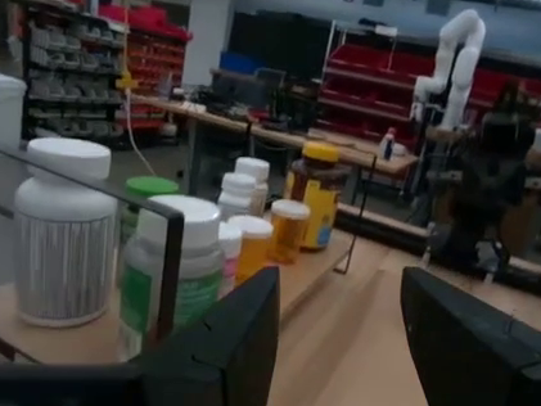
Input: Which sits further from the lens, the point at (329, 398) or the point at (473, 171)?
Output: The point at (473, 171)
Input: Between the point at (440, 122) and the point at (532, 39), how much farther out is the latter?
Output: Roughly 72.6 inches
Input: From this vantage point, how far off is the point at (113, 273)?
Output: Roughly 13.4 inches
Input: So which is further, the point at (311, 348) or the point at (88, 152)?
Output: The point at (311, 348)
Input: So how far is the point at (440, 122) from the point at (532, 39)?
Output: Roughly 112.6 inches
